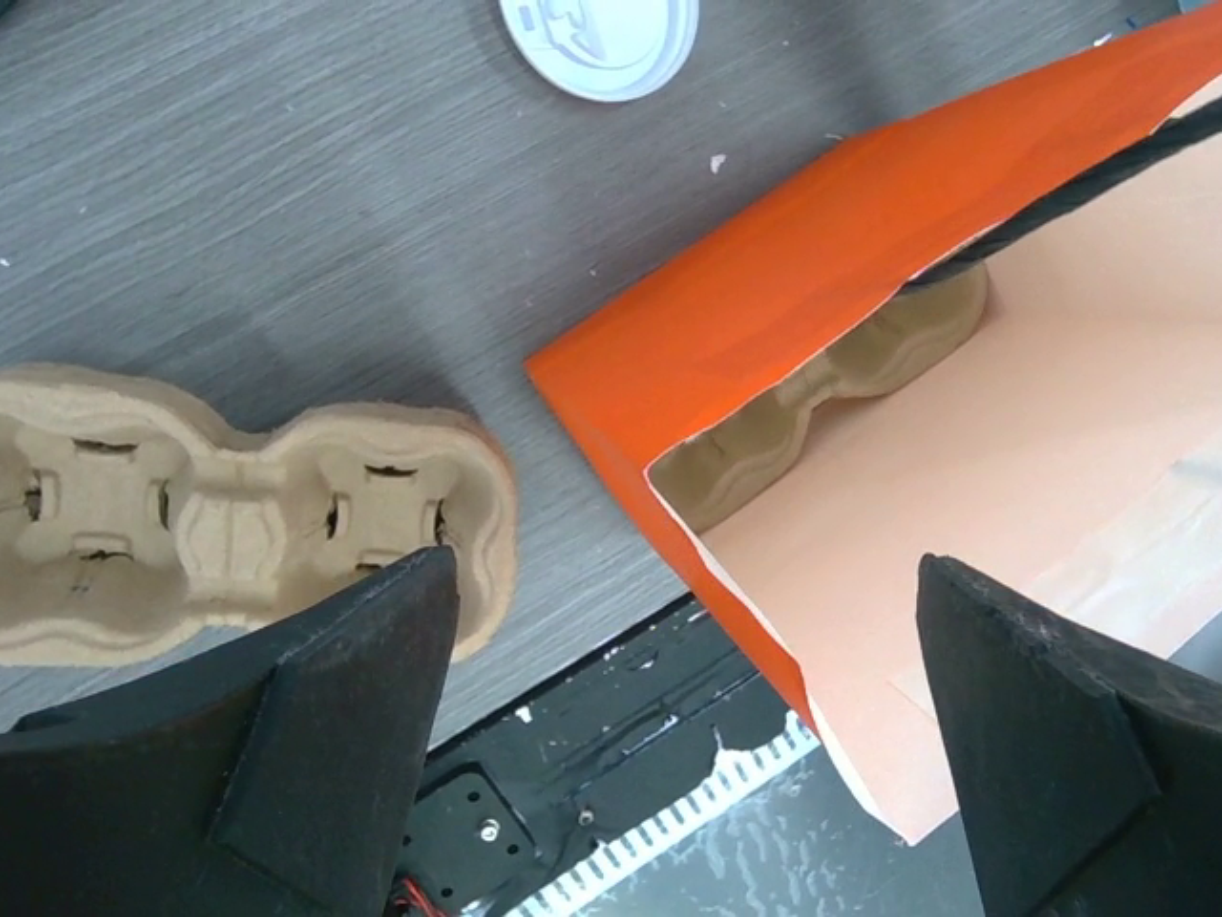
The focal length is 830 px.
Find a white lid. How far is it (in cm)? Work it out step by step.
Pixel: (606, 46)
Edges: (520, 51), (690, 51)
Size in pixels = 690 − 520 = 170 px
Actual size ≈ 7.8 cm
Depth = focal length × actual size ÷ size in pixels = 830 × 7.8 ÷ 170 = 38.1 cm
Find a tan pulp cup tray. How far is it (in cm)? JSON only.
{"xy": [105, 524], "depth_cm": 33.2}
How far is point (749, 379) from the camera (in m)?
0.175
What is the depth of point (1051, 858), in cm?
9.3
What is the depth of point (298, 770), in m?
0.090
